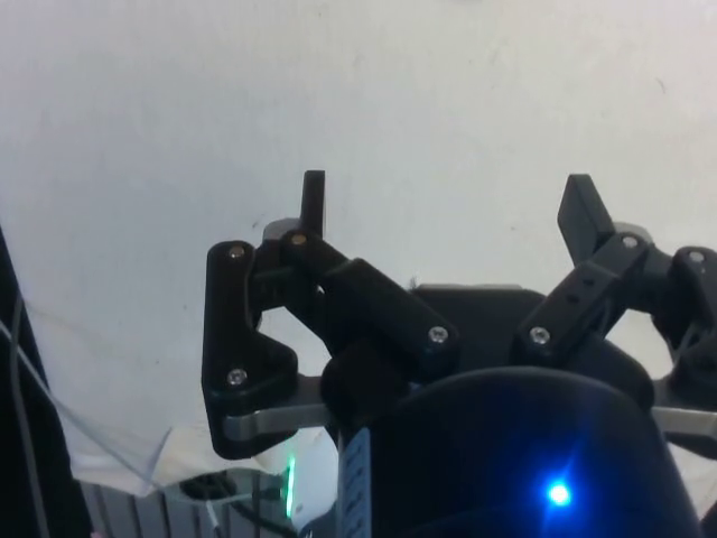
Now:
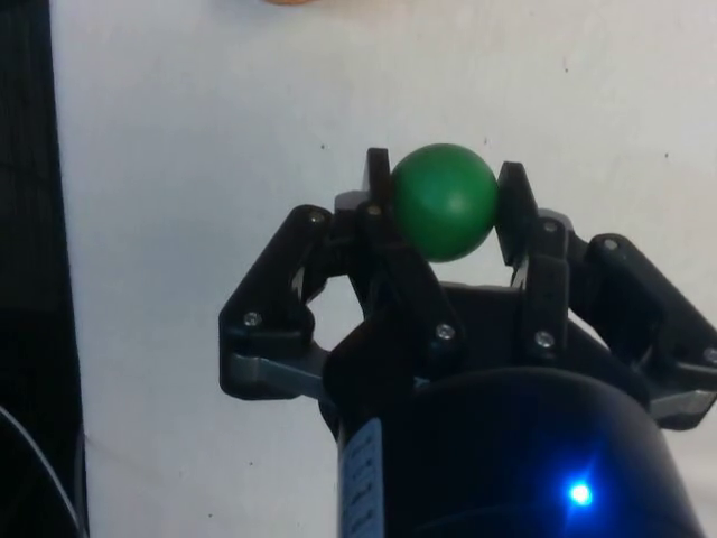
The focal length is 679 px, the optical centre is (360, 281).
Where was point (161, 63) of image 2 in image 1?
out of view
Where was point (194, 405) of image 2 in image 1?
[117, 260]
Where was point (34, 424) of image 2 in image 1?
out of view
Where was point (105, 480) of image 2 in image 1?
[52, 340]
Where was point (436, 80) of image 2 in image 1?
out of view
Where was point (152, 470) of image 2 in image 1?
[94, 327]
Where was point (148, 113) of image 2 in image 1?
out of view
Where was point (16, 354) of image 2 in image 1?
out of view
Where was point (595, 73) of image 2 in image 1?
out of view
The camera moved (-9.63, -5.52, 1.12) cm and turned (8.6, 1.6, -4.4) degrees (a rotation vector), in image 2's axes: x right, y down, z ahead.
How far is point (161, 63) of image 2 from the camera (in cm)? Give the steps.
In image 1: out of view, so can't triangulate
Depth by eye ≈ 46.2 cm
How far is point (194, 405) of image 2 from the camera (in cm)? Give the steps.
In image 1: (117, 260)
Lens distortion: small
Corrected for the turn = (117, 260) rotated by (-8.6, -1.6, 4.4) degrees = (93, 343)
Disparity in x = 93 - 194 = -101 px
Pixels from centre = 93 - 360 = -267 px
Depth = (focal length · move right - pixels from centre · move ahead) / disparity = (679 · (-9.63) - (-267) · 1.12) / (-101) = (-6538.77 - (-299.04)) / (-101) = -6239.73 / (-101) = 61.8 cm
